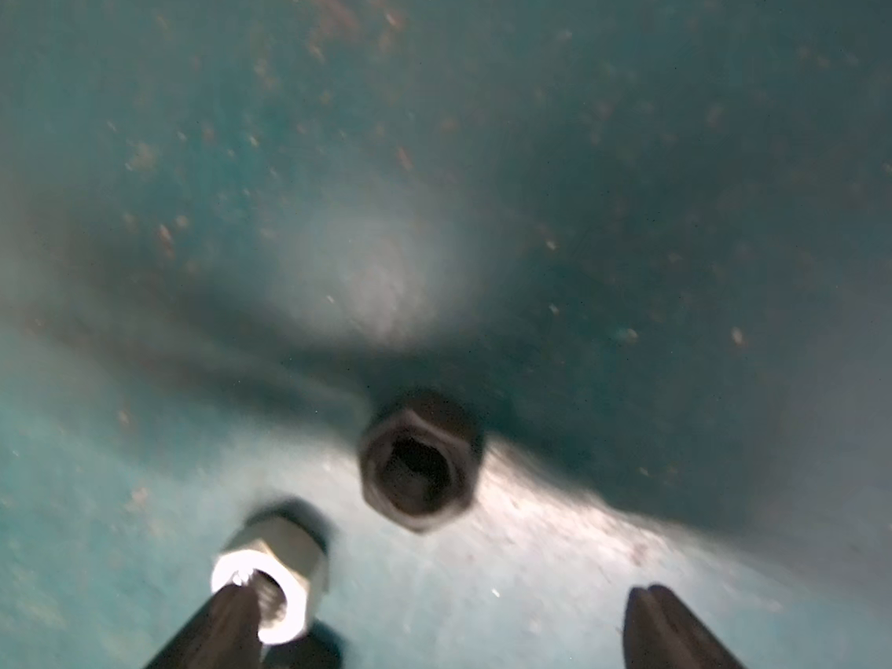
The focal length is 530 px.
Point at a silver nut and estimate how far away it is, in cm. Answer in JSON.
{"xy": [276, 559], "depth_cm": 12.3}
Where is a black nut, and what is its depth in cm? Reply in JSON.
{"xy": [423, 444], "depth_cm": 11.2}
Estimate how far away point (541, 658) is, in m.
0.125
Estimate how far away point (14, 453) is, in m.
0.146
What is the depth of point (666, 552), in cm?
11.2
